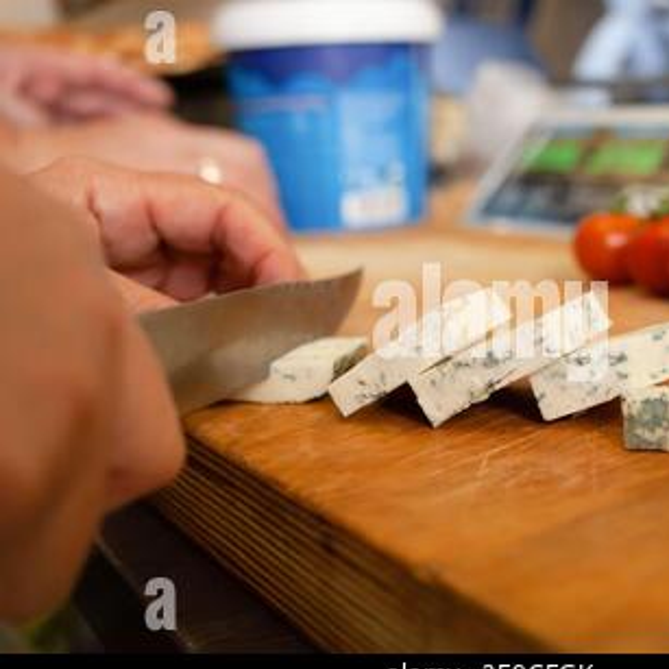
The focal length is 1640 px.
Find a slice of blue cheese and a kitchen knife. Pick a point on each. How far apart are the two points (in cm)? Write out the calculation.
Slice of blue cheese: pixel (506, 358), depth ≈ 54.0 cm
Kitchen knife: pixel (242, 334), depth ≈ 57.1 cm
Gap in the image plane ≈ 9.2 cm
Depth gap = 57.1 - 54.0 = 3.1 cm
Total distance = √(gap in the image plane² + depth gap²) = √(9.2² + 3.1²) = 9.7 cm
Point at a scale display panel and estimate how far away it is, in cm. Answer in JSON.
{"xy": [628, 160], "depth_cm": 91.5}
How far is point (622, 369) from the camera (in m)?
0.545
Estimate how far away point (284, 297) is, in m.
0.590
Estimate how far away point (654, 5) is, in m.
1.042
